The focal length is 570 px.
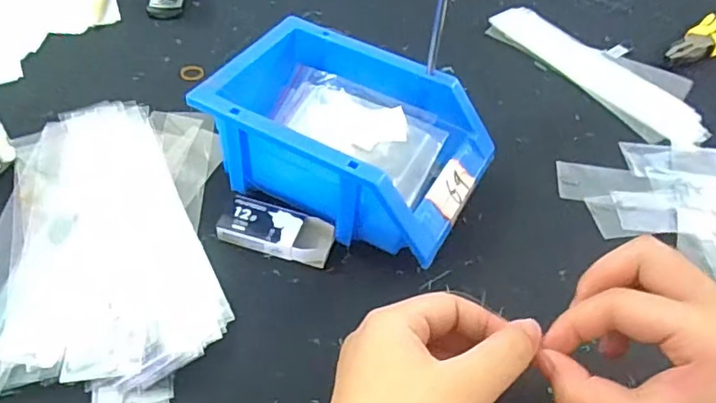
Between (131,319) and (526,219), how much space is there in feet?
0.919

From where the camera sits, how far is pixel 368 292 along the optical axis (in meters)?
0.371

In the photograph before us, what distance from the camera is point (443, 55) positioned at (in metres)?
0.557

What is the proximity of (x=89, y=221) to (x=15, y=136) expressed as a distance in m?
0.115

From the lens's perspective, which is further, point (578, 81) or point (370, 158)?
point (578, 81)

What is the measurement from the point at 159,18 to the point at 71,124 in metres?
0.168

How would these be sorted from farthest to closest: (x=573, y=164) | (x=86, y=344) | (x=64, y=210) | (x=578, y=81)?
(x=578, y=81) → (x=573, y=164) → (x=64, y=210) → (x=86, y=344)

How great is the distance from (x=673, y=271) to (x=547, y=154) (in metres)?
0.225

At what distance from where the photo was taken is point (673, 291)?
25.7cm

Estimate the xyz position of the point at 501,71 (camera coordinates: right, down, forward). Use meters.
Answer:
(0.138, -0.125, 0.550)

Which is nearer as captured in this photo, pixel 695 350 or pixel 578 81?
pixel 695 350

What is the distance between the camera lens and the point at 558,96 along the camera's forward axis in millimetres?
526

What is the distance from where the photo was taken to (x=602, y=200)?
440mm

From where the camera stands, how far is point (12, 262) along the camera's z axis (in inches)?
13.84

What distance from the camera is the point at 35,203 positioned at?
15.21 inches

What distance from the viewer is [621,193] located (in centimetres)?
44.7

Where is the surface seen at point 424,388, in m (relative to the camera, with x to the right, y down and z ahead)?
(0.027, 0.076, 0.233)

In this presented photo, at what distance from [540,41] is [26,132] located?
475 millimetres

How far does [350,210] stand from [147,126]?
0.621 ft

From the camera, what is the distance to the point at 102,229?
14.49 inches

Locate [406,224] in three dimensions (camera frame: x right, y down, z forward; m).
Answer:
(0.029, 0.014, 0.346)

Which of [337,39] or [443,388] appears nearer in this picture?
[443,388]

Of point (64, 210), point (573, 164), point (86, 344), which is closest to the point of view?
point (86, 344)
